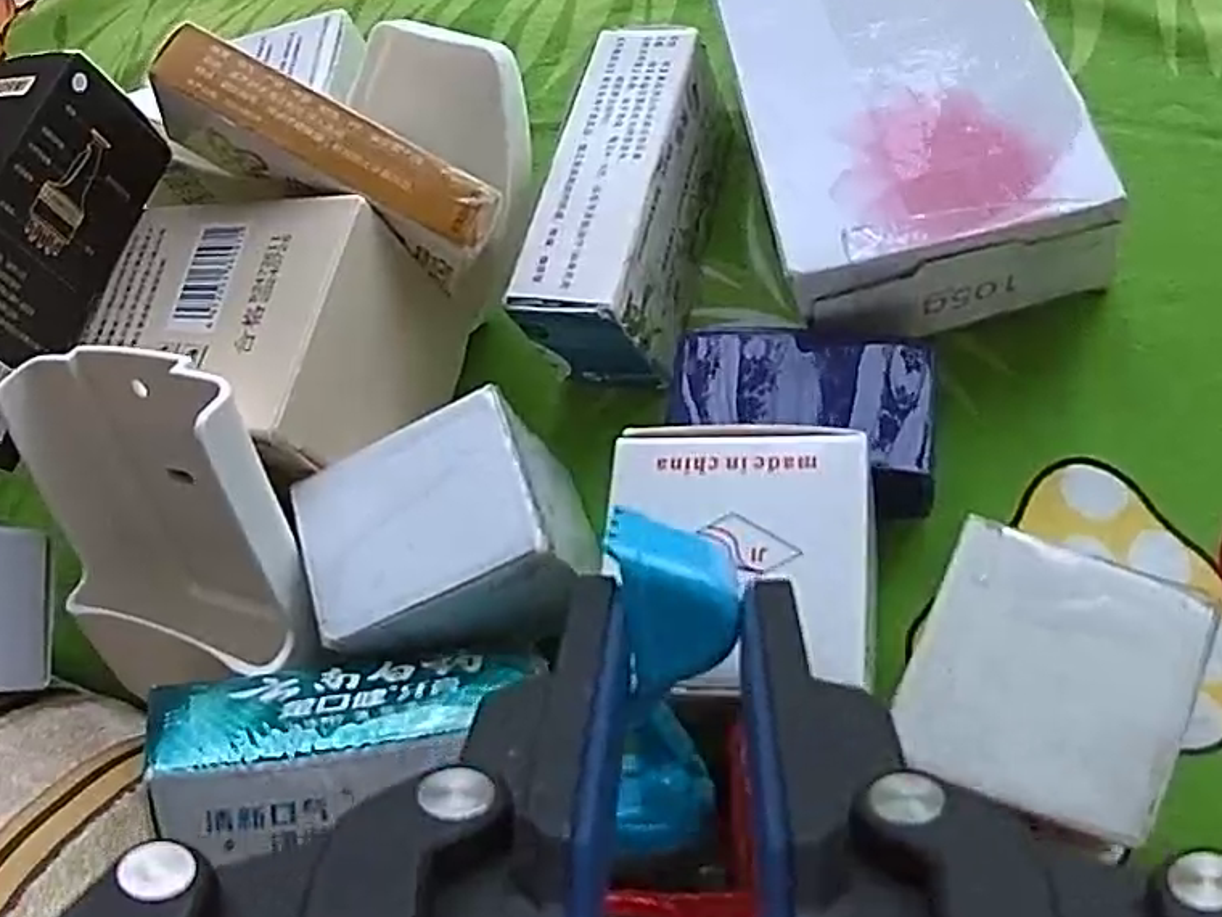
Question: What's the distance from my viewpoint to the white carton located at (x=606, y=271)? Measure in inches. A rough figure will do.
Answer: 7 in

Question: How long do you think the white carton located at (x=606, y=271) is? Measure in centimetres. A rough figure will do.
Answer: 8 cm

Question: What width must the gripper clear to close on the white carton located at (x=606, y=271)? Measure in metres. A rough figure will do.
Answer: 0.03 m

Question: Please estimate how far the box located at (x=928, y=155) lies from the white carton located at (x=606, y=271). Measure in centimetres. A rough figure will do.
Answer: 6 cm

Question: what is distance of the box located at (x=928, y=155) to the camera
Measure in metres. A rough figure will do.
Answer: 0.18 m

